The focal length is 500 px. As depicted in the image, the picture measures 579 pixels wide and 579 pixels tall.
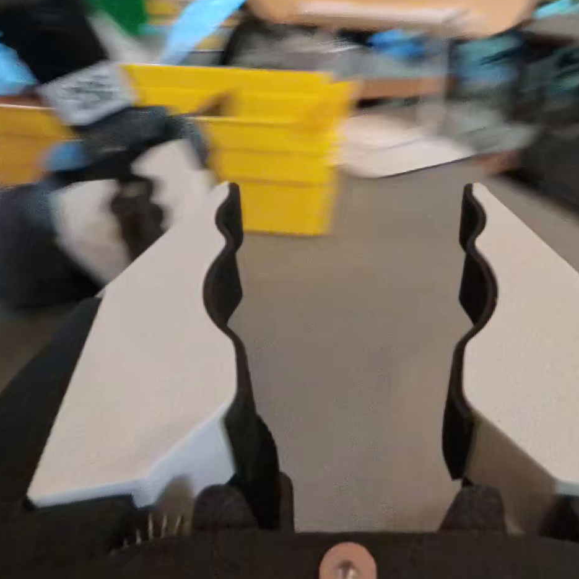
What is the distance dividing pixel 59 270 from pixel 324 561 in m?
0.313

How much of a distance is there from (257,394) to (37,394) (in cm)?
20.7

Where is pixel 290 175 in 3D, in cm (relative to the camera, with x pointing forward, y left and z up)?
(39.6, -0.4, 9.5)

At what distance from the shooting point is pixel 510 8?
1.594 feet

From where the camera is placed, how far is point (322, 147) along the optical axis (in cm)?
37.3

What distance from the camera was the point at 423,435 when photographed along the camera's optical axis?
0.840 feet

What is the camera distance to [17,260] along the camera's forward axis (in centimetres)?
33.2

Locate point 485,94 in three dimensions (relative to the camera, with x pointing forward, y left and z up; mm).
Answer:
(3295, -1431, 1422)

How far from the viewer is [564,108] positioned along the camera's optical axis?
2.215 metres

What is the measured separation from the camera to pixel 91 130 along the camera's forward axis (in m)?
0.294

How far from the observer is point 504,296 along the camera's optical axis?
8.8 centimetres

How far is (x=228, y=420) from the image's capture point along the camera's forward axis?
0.075 meters

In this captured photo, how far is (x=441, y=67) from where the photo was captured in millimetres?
642

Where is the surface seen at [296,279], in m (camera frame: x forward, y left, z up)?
(0.376, -0.009, 0.011)
